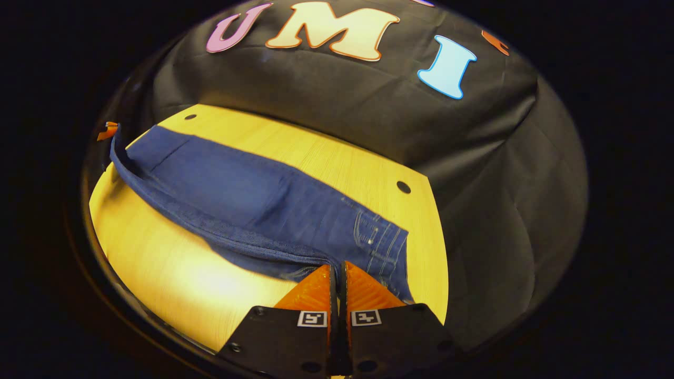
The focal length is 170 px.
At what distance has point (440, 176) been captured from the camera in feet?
2.28

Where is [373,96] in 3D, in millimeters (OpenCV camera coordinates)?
(124, -373, 477)

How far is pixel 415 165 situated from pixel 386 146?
0.561 ft

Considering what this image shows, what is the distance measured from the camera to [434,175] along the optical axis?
698 millimetres

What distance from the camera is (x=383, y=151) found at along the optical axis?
640 mm

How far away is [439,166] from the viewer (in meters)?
0.66

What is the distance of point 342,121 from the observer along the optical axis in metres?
0.56

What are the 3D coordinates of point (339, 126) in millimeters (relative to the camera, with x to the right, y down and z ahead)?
(10, -280, 579)

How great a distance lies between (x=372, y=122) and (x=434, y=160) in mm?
335

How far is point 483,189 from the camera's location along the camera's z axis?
1.973ft

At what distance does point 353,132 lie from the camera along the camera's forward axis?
593 millimetres

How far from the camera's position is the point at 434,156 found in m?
0.62

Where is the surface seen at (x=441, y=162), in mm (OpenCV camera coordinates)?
(465, -159, 641)

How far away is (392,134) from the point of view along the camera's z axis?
57.8 centimetres
